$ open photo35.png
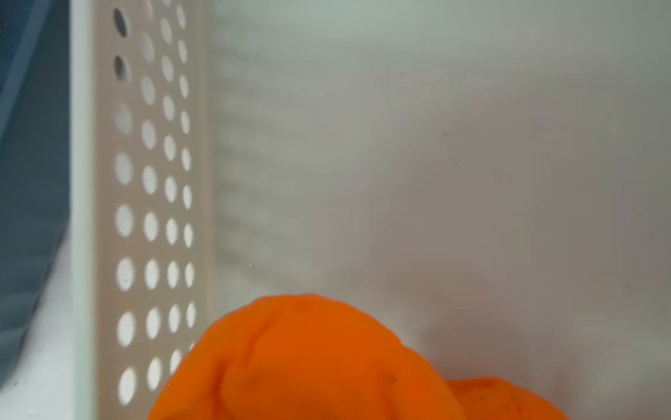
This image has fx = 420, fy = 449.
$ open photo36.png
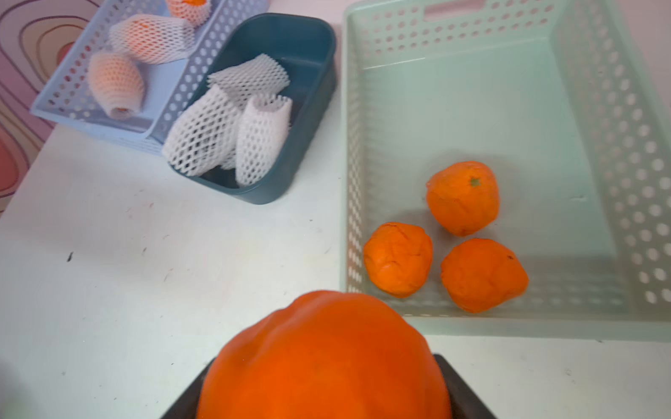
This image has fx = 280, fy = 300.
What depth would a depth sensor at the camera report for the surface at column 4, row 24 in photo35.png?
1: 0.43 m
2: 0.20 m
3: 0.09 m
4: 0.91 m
2
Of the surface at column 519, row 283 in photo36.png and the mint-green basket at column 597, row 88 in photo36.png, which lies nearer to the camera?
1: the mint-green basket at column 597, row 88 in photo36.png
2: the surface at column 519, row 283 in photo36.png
2
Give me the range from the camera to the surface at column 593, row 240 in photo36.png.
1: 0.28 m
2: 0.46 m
1
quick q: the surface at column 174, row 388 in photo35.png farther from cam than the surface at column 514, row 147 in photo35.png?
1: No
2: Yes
1
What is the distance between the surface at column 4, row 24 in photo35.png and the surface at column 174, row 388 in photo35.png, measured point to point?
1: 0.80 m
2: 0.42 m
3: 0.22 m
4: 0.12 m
3
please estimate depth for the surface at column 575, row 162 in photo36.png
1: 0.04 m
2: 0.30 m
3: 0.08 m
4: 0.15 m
2
